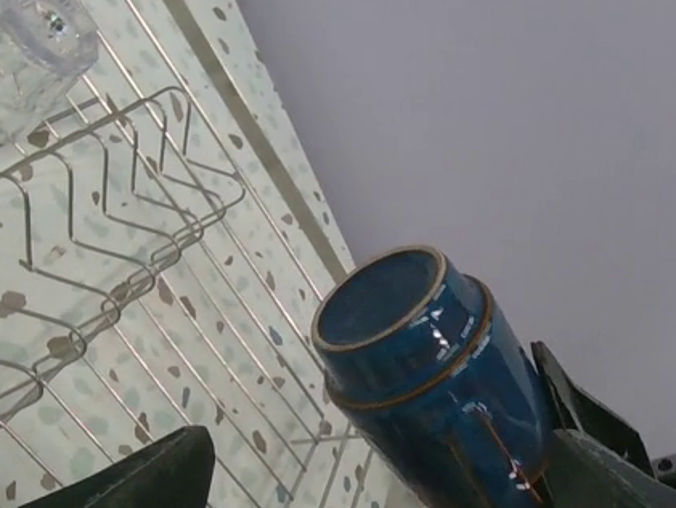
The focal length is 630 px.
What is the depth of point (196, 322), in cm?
47.7
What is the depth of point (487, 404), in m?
0.20
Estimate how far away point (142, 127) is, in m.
0.48
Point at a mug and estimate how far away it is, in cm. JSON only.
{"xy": [427, 380], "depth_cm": 18.8}
